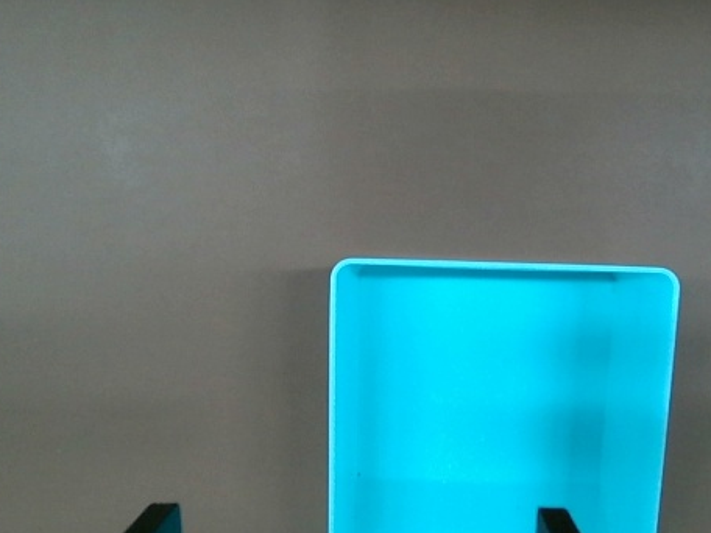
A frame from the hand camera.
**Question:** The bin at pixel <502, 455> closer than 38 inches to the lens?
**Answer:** yes

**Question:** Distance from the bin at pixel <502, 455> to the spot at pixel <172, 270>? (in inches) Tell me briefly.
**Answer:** My estimate is 13.0 inches.

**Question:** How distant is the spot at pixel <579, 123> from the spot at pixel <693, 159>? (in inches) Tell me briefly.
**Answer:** Around 4.0 inches, point to point.

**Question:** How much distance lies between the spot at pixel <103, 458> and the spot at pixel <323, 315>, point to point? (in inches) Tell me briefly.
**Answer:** ~9.5 inches

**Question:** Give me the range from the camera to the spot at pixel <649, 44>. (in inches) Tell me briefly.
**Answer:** It's 19.1 inches away.

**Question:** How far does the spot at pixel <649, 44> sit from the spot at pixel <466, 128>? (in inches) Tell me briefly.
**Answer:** approx 6.4 inches

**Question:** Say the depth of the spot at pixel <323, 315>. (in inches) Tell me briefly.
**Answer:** 20.7 inches, roughly.

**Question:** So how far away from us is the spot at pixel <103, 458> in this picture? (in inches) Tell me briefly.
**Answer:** It's 21.8 inches away.

